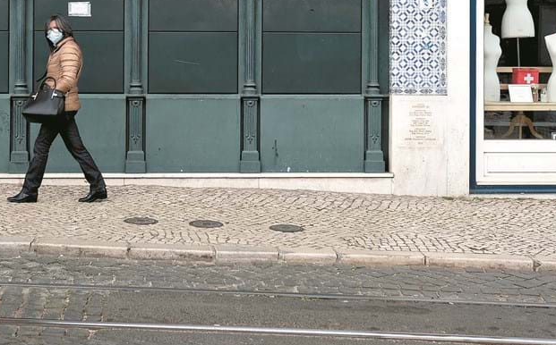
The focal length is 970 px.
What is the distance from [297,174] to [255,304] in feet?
18.0

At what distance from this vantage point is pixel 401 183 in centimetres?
1204

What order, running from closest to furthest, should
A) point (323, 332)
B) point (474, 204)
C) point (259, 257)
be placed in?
point (323, 332)
point (259, 257)
point (474, 204)

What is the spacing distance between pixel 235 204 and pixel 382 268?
311 cm

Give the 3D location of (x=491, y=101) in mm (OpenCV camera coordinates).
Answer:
(2748, -913, 12283)

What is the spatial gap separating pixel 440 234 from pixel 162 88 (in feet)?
14.5

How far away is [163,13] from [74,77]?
2.11m

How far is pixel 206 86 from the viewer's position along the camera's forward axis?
12037 mm

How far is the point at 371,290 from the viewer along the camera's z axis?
7.11m

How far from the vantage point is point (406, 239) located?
8890mm

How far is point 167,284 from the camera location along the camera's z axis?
716cm

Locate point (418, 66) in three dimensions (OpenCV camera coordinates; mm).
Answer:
(1753, -1323, 11959)

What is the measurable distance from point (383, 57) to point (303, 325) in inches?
262

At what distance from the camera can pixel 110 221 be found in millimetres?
9434

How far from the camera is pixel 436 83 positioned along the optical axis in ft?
39.2

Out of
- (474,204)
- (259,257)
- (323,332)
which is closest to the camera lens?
(323,332)

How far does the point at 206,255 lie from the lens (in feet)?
26.5

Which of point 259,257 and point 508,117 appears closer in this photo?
point 259,257

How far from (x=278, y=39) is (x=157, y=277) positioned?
533 centimetres

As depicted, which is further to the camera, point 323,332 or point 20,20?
point 20,20

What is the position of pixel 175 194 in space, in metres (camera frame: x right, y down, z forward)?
(-1.18, 0.25, 11.26)

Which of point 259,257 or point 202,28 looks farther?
point 202,28

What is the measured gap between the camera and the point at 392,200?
11.5m
